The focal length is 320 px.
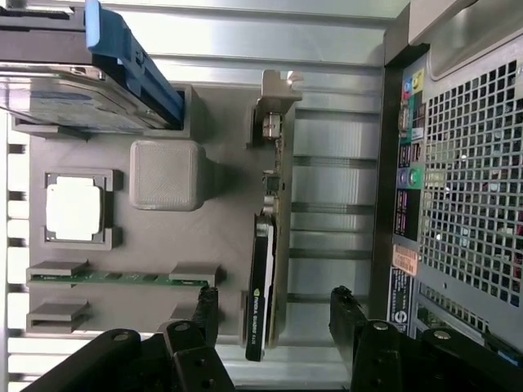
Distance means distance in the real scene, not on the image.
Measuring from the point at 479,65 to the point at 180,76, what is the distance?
213 millimetres

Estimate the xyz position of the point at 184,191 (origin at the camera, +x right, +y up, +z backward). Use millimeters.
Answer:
(-31, 3, -129)

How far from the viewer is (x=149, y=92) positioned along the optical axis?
16.3 cm

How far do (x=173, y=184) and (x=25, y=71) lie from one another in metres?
0.07

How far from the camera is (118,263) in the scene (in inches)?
10.61

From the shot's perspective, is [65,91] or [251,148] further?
[251,148]

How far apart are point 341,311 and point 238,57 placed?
0.22m

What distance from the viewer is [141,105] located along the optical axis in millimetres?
168

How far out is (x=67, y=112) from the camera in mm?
185

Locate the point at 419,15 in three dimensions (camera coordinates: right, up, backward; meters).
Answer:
(0.102, 0.119, -0.205)

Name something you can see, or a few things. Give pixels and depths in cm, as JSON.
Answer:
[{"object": "gpu", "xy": [265, 277], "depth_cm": 19.7}, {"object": "open grey computer case", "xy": [457, 163], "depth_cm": 18.7}]

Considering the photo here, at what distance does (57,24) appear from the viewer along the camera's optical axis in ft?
0.38

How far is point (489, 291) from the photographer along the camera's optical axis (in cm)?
15.5

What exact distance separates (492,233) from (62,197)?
287mm

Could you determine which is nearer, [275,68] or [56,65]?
[56,65]

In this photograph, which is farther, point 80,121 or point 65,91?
point 80,121

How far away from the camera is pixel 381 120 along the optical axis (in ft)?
0.86

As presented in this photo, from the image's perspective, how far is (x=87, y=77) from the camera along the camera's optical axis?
0.12 m
